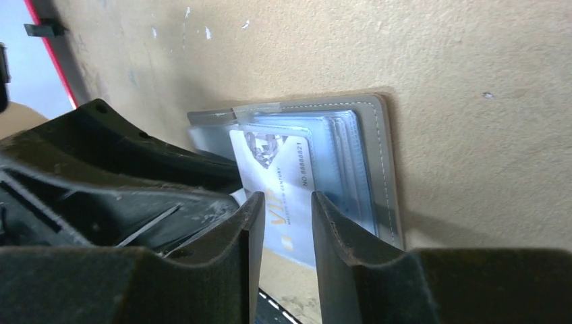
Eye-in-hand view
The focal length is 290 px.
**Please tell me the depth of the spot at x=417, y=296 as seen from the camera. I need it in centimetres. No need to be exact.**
Approximately 3 cm.

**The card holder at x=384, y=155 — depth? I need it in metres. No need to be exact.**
Approximately 0.12 m.

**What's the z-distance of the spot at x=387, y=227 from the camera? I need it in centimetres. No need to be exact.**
Approximately 14 cm.

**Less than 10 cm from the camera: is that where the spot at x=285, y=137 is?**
No.

